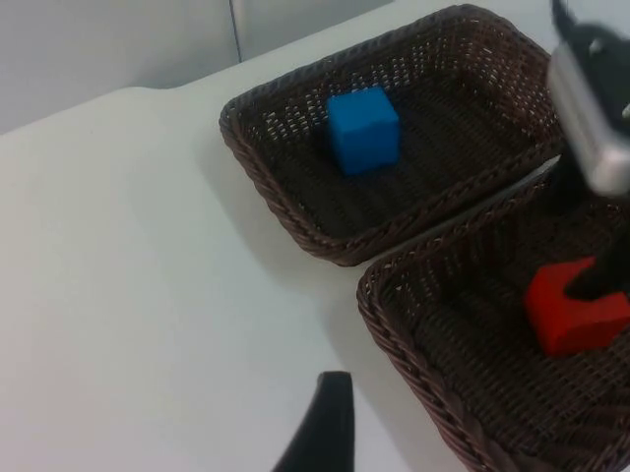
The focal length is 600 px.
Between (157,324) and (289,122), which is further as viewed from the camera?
(289,122)

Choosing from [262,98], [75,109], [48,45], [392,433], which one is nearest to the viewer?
[392,433]

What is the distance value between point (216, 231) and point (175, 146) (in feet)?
0.375

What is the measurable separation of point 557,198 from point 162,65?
0.438 metres

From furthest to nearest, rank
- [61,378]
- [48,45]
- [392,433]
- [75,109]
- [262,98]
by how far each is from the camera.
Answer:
[75,109] > [48,45] > [262,98] > [61,378] > [392,433]

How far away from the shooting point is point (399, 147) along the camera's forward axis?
559 mm

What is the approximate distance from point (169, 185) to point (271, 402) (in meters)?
0.234

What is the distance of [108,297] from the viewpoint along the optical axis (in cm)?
49.9

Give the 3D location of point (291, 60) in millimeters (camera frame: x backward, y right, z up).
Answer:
(-658, -30, 202)

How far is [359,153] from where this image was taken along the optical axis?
1.711 ft

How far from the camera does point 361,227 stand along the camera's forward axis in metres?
0.511

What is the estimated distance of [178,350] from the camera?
471mm

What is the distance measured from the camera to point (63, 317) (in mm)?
490

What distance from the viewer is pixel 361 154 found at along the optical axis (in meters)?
0.523

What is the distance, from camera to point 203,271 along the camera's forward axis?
0.511m

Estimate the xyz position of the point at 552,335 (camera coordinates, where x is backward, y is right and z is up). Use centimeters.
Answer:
(-42.7, 16.4, -6.3)

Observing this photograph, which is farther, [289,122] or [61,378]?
[289,122]

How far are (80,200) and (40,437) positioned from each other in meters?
0.217

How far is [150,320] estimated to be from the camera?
486 millimetres

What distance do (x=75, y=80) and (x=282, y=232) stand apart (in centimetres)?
27.1

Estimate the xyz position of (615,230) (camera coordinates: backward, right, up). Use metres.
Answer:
(-0.506, 0.246, 0.013)

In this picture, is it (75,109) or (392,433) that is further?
(75,109)

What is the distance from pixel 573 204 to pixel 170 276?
1.036 feet
